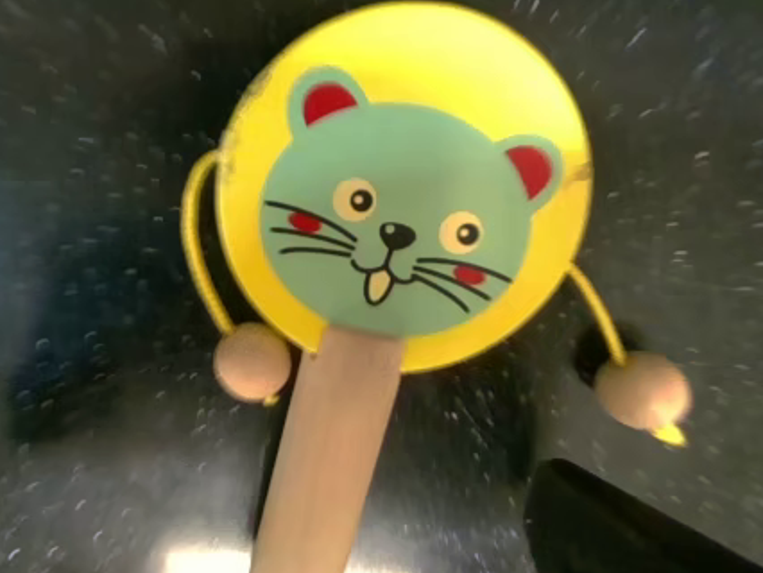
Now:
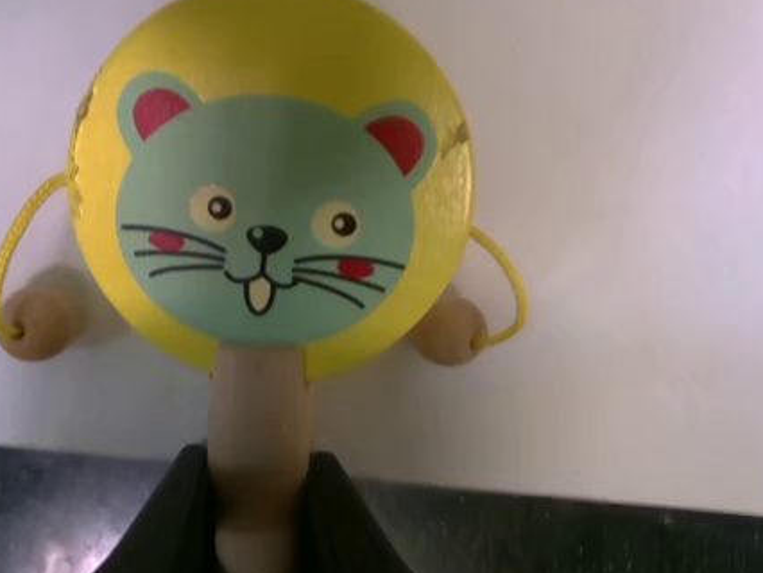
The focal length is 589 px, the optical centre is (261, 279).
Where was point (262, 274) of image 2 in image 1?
moved
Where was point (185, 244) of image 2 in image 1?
moved
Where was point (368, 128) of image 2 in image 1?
moved
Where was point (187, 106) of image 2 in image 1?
moved
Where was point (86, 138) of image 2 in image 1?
moved
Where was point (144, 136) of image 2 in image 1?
moved
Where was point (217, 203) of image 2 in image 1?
moved
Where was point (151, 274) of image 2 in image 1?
moved
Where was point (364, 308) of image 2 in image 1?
moved
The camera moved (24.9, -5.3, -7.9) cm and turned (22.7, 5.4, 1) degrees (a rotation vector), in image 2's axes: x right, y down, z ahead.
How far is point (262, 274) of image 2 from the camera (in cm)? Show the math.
In image 1: it moved, so can't triangulate
Depth ≈ 7.7 cm
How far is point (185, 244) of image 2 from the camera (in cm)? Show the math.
In image 1: it moved, so can't triangulate
Depth ≈ 7.6 cm
